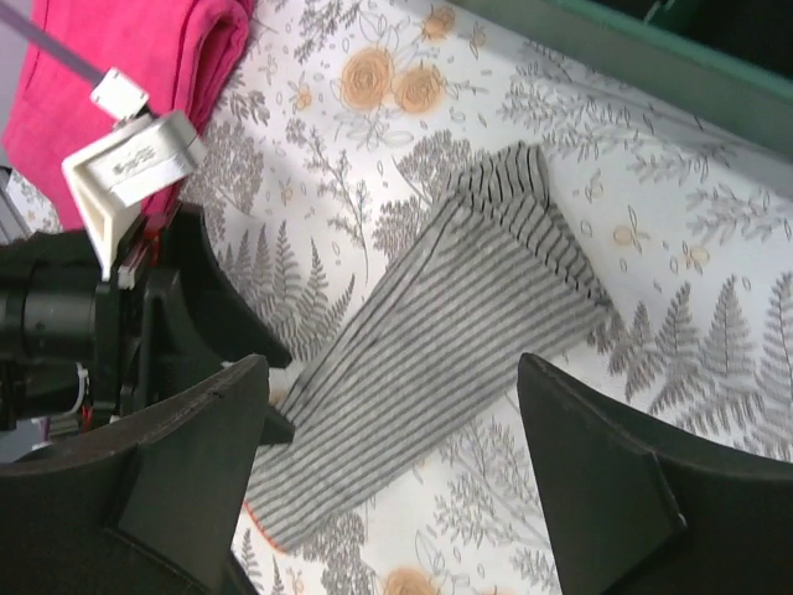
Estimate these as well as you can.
* **jaw tip to the fabric seen at [180, 48] distance (inches):** 12.3
* **the striped cloth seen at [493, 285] ahead of fingertips along the gripper's pointing direction (inches):** 3.8
* **TCP lateral offset to the striped cloth (inches):** right 2.1
